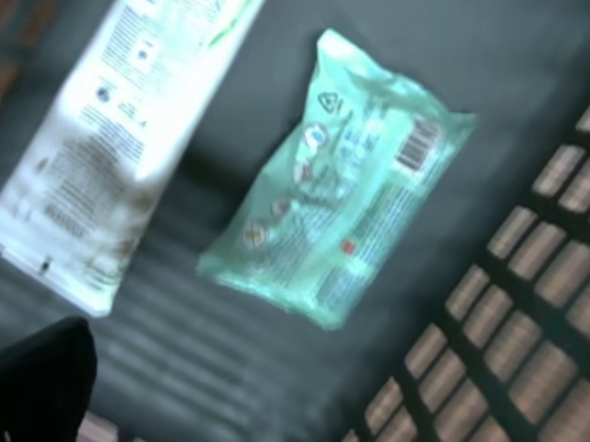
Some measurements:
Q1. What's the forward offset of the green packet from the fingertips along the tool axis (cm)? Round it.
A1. 14cm.

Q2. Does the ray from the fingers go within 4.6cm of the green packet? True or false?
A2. True.

